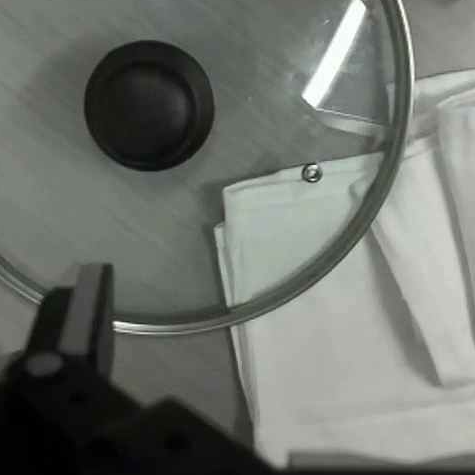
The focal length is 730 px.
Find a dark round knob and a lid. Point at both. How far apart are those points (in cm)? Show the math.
Dark round knob: at (147, 100), depth ≈ 31.2 cm
Lid: at (160, 50), depth ≈ 31.7 cm
Difference in the image plane ≈ 2.3 cm
Depth difference = 31.7 - 31.2 = 0.5 cm
Distance = sqrt(difference in the image plane^2 + depth difference^2) = sqrt(2.3^2 + 0.5^2) = 2.4 cm
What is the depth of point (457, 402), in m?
0.393
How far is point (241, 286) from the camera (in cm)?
38.3
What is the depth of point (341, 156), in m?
0.370
